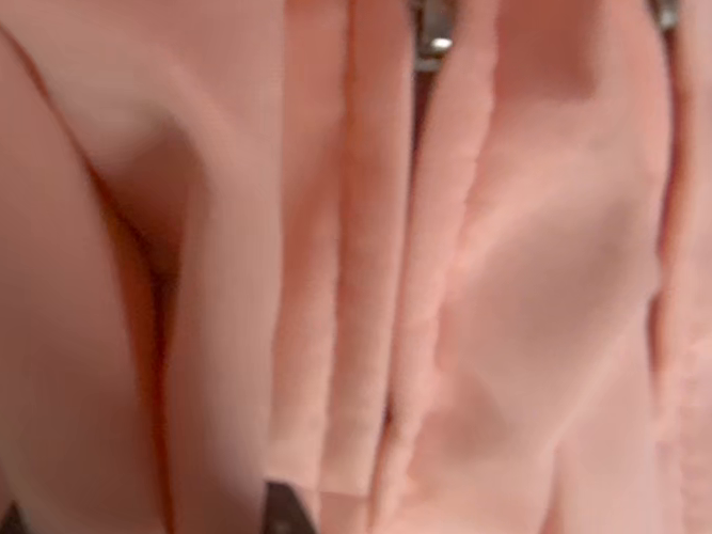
Looking through the camera, the surface at (474, 38) is about 8.7 centimeters away.
Taking depth into account, the surface at (513, 374) and the surface at (414, 528) are 2.4 centimeters apart.
The surface at (562, 267) lies at a distance from the surface at (474, 38) of about 3.0 centimeters.
The surface at (702, 434) and the surface at (269, 467) sit about 7.4 centimeters from each other.
Relative to the camera, the surface at (702, 434) is deeper than the surface at (513, 374) by 3.3 centimeters.
The distance from the camera to the surface at (414, 528) comes out to 10.9 centimeters.
